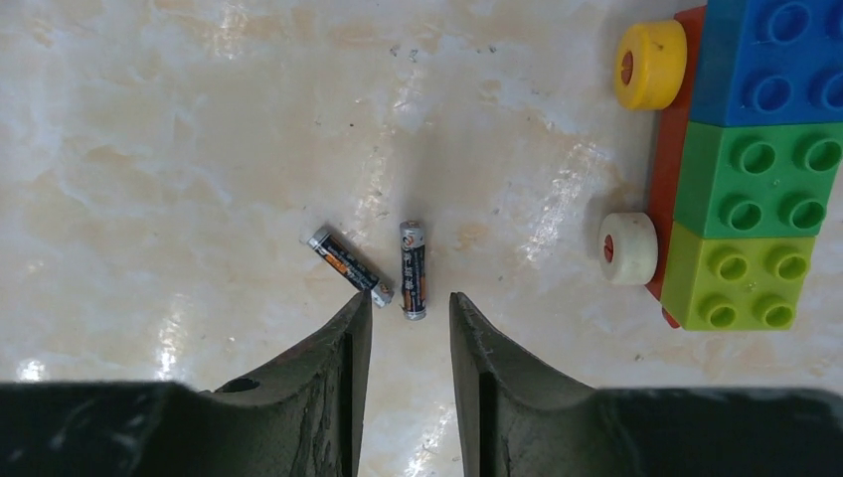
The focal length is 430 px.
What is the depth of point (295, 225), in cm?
18.4
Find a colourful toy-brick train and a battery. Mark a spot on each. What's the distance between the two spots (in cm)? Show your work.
Colourful toy-brick train: pixel (736, 65), depth ≈ 10.9 cm
Battery: pixel (414, 287), depth ≈ 18.0 cm
Offset in the image plane ≈ 10.6 cm
Depth offset = 18.0 - 10.9 = 7.1 cm
Distance = √(offset in the image plane² + depth offset²) = √(10.6² + 7.1²) = 12.8 cm
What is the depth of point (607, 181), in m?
0.168
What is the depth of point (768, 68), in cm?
10.8
